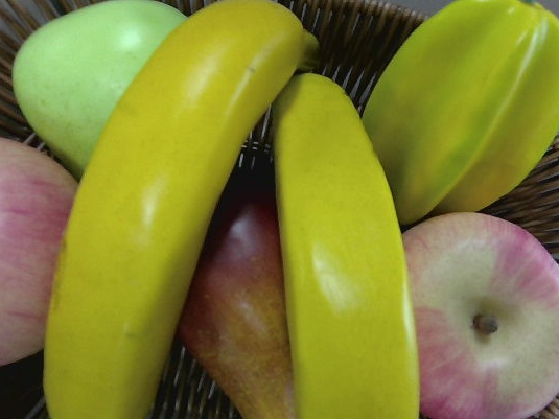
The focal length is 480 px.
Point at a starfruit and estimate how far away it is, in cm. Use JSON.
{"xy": [467, 102], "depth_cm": 16.3}
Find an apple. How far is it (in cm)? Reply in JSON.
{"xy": [489, 321], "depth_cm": 16.7}
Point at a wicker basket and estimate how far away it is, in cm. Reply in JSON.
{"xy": [352, 28], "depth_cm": 21.7}
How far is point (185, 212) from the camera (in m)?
0.139
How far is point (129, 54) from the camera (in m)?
0.168
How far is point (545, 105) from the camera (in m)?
0.174
